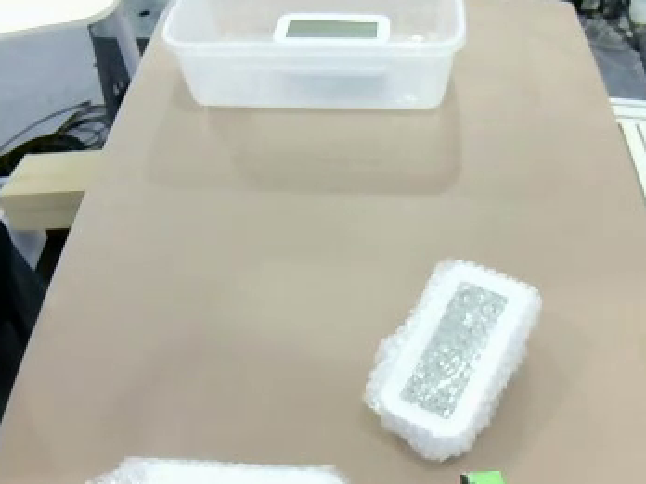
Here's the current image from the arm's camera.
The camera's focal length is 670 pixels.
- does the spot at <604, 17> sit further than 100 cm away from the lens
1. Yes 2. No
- 1
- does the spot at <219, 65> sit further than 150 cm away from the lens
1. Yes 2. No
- 2
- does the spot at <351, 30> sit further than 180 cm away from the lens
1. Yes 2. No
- 2
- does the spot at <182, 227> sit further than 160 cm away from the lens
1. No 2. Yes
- 1
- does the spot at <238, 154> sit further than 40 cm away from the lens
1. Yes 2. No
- 1
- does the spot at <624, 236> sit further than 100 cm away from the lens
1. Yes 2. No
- 2
